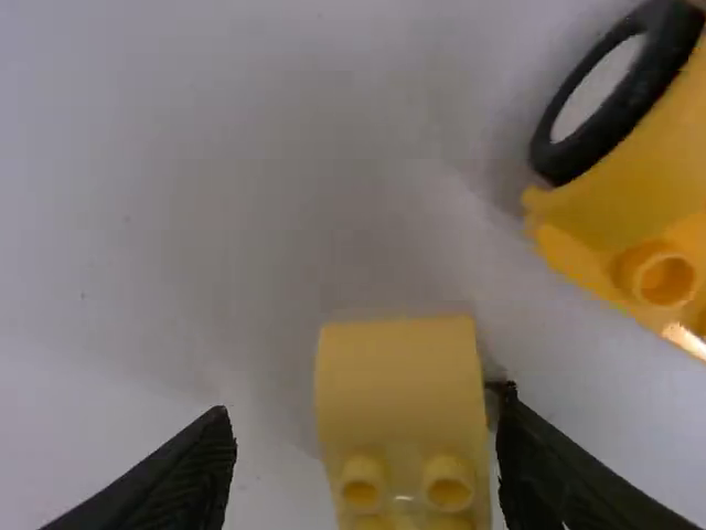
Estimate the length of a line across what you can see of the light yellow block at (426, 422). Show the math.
Real size ≈ 3.0 cm
Endpoints: (317, 428), (487, 420)
Size in the image = √((487 − 317)² + (428 − 420)²) = 170 px
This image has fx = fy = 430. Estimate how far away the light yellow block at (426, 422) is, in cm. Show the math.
Distance = focal length × real size ÷ size in the image = 430 × 3.0 ÷ 170 = 7.6 cm
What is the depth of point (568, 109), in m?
0.07
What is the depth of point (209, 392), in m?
0.10
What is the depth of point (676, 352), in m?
0.09
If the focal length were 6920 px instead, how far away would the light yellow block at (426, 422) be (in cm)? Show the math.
Distance = focal length × real size ÷ size in the image = 6920 × 3.0 ÷ 170 = 122.1 cm
